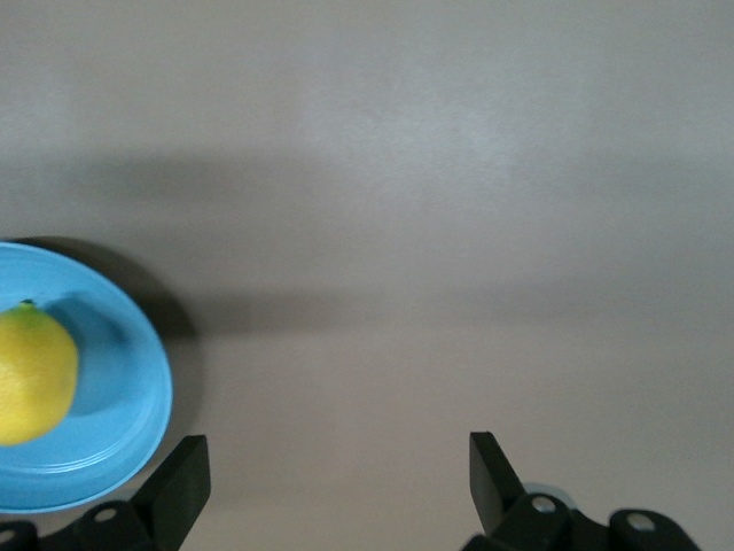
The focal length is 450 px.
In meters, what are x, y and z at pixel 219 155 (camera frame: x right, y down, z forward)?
(-0.100, -0.081, 0.295)

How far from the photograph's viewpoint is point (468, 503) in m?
0.40

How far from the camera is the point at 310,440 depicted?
14.14 inches

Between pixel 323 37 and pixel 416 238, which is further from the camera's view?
pixel 416 238

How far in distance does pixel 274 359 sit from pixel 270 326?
0.03 m

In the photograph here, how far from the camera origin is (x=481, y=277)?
1.116 ft

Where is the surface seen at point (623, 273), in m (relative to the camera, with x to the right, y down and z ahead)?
(0.204, -0.003, 0.355)

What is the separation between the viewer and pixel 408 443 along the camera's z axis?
372 millimetres

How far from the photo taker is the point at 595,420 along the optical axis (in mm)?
390

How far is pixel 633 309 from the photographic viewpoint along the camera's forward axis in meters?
0.36

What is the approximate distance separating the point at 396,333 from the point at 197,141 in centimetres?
19.5

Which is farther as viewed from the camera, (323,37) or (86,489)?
(86,489)

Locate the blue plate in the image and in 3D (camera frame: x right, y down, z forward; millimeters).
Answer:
(126, 424), at (-178, 107, 322)

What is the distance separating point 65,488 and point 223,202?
24.0cm

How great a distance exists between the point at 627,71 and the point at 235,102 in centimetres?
27.5

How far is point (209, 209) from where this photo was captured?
0.30 meters

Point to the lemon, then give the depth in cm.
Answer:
(33,374), 26.3 cm

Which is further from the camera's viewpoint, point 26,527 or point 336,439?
point 336,439

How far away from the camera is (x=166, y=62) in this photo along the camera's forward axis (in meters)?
0.28
